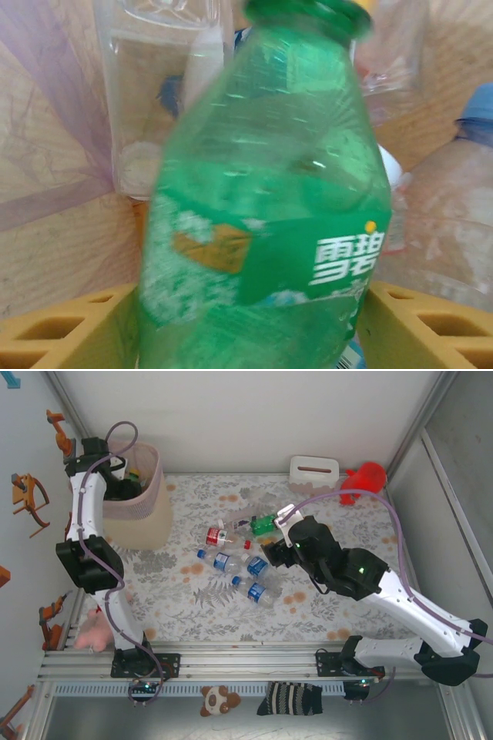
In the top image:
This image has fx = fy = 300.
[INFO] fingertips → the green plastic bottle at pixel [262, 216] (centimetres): 4.4
